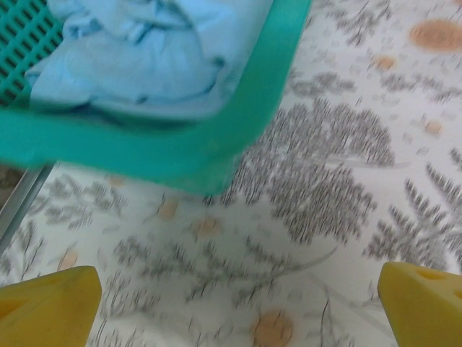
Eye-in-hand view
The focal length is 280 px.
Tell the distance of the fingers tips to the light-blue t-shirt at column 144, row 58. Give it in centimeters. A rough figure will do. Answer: 17 cm
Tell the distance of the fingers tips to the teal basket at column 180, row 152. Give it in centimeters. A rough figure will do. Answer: 5 cm
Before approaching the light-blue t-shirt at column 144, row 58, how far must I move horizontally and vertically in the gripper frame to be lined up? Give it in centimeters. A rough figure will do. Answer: left by 7 cm / up by 6 cm
